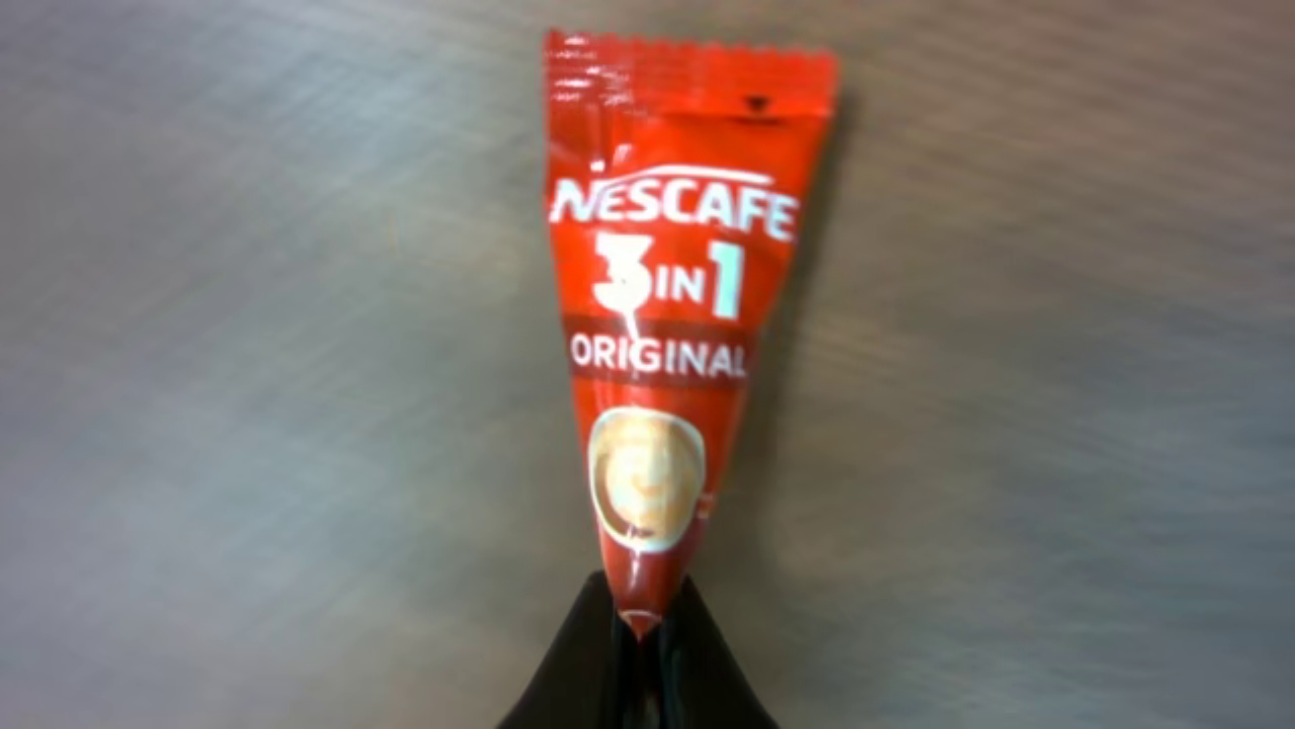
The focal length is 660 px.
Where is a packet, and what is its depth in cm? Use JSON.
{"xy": [684, 120], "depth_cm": 7.9}
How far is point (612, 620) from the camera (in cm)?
7.6
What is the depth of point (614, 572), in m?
0.079
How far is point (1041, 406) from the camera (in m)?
0.089
